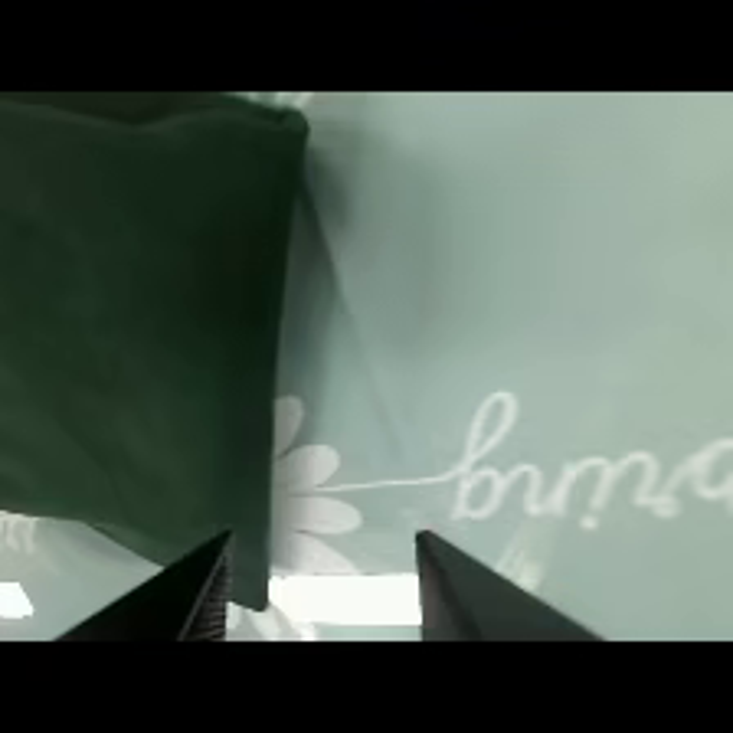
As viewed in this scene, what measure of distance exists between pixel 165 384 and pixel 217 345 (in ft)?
0.089

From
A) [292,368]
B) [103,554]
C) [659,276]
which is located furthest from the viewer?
[103,554]

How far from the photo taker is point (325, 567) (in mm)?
280

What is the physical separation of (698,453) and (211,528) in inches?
6.74

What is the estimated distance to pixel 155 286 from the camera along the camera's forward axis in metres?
0.243

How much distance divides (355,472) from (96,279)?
0.108 m

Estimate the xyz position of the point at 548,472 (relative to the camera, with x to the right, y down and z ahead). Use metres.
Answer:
(0.066, 0.019, 0.216)

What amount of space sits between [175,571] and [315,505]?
0.360 ft

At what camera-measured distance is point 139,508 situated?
29.8cm

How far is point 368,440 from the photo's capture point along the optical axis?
0.246 m

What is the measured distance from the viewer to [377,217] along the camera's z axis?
0.700ft

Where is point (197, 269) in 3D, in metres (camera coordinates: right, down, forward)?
(-0.038, -0.043, 0.236)

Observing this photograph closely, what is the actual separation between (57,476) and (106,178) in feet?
0.426

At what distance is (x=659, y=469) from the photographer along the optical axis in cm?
19.8

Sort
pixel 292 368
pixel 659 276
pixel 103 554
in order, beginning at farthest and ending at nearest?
1. pixel 103 554
2. pixel 292 368
3. pixel 659 276

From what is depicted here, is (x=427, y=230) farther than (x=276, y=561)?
No

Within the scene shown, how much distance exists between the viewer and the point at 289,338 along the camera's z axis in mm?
246

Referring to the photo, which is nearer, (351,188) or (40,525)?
(351,188)

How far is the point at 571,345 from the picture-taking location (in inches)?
7.81

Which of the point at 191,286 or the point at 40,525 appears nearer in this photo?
the point at 191,286

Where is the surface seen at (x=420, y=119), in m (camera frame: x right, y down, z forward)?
(0.027, -0.076, 0.199)

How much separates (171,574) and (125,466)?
13.5 centimetres

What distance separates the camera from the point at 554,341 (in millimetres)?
200
